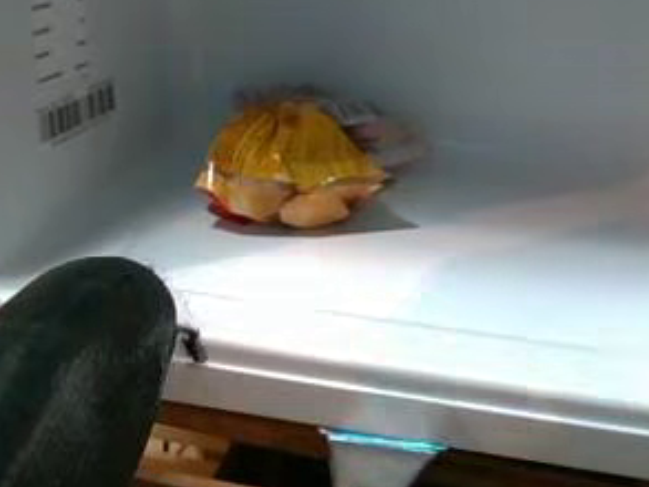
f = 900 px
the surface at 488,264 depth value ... 16.2in
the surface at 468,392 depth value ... 13.6in
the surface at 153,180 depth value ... 18.9in
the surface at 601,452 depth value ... 13.1in
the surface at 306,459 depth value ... 15.0in
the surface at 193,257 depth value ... 16.6in
